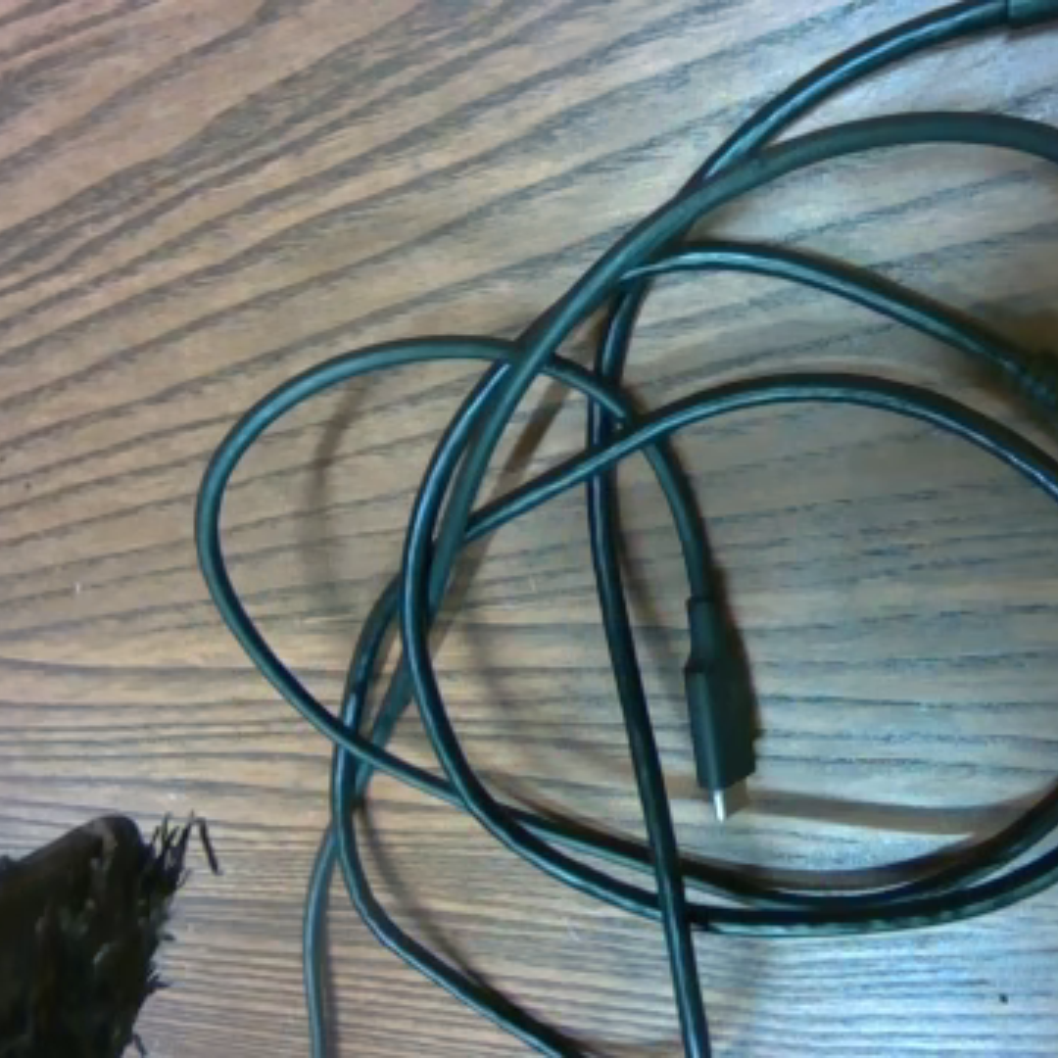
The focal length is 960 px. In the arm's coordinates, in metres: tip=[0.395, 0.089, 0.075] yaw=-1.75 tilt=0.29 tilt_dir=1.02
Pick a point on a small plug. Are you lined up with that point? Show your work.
Small plug: pixel (724, 718)
Going straight down, the gripper lands at: (774, 579)
Offset right in the image ~ -0.007 m
Offset up in the image ~ -0.026 m
Image right, in the arm's axes = (cos(yaw), sin(yaw)) = (cos(-1.75), sin(-1.75)) = (-0.178, -0.984)
Image up, in the arm's axes = (-sin(yaw), cos(yaw)) = (0.984, -0.178)
Move = offset right * image right + offset up * image up = -0.007 * (-0.178, -0.984) + (-0.026) * (0.984, -0.178) = (-0.024, 0.012) m
New position = tip + move = (0.395, 0.089) + (-0.024, 0.012) = (0.371, 0.101) m
Distance to move = sqrt((-0.024)**2 + 0.012**2) = 0.027 m
Lined up (within 0.02 m)? 0.027 >= 0.02, so no
